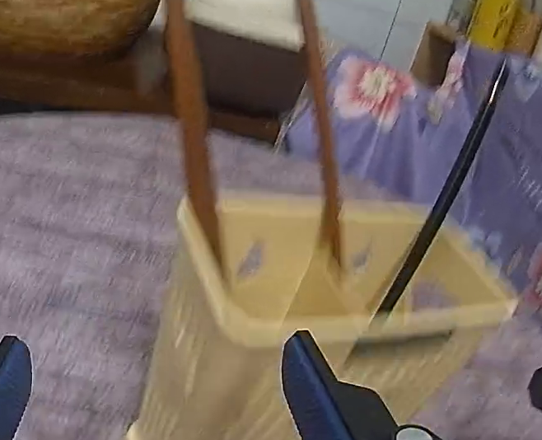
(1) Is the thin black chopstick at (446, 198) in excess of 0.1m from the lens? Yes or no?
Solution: yes
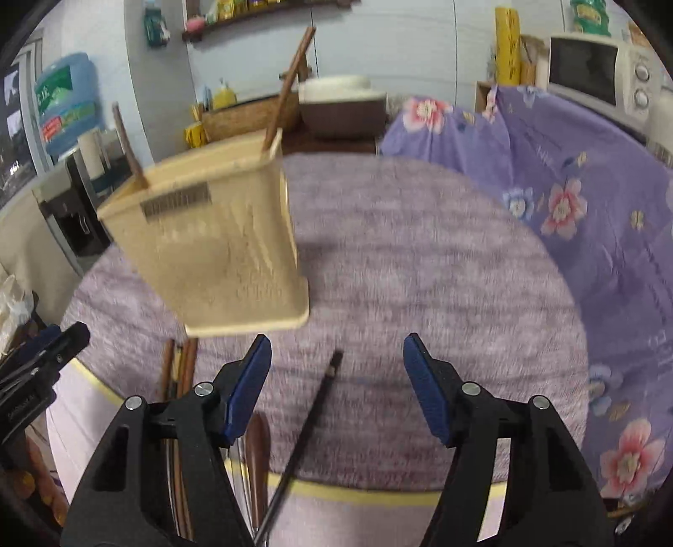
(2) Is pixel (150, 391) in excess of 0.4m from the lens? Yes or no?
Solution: no
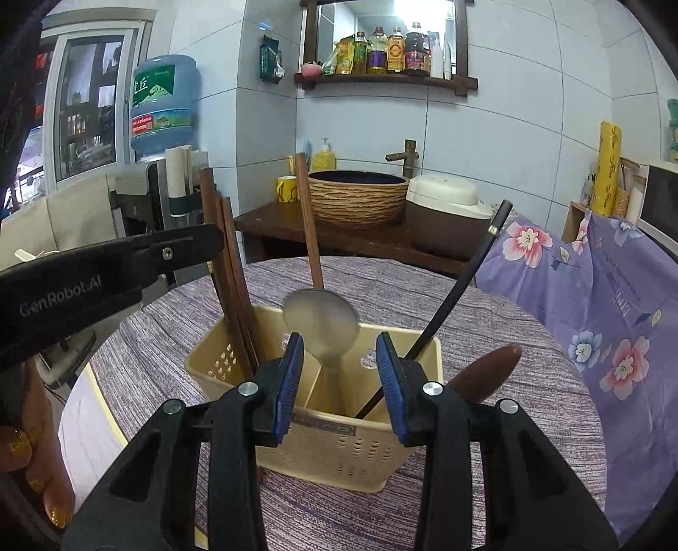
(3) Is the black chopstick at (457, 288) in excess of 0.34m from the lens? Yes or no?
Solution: no
